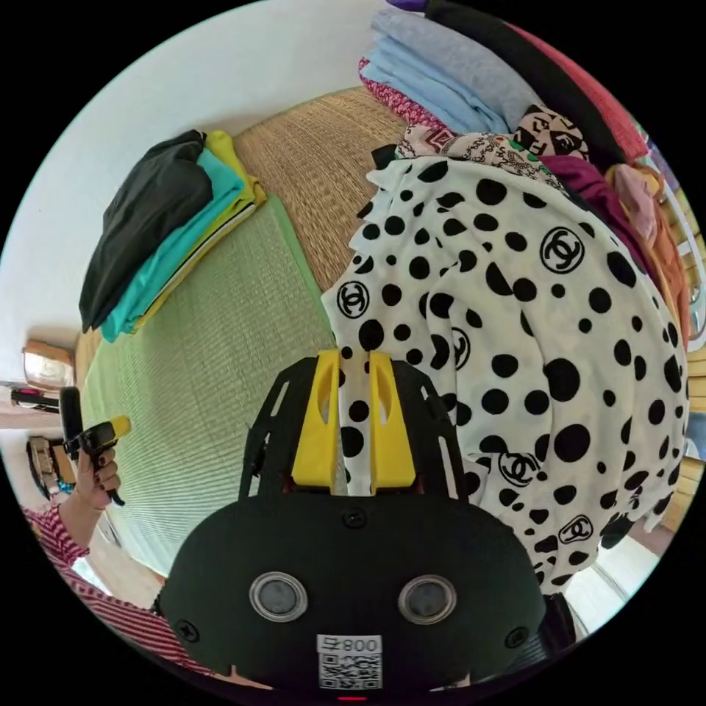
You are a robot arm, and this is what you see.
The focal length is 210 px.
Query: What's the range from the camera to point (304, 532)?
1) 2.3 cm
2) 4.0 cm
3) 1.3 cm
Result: 2
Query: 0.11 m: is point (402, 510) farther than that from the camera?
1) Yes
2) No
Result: 2
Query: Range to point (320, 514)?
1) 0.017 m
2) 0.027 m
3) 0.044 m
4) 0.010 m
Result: 3
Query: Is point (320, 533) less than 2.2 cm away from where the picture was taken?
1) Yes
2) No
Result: 2
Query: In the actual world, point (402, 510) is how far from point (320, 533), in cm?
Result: 2.2 cm
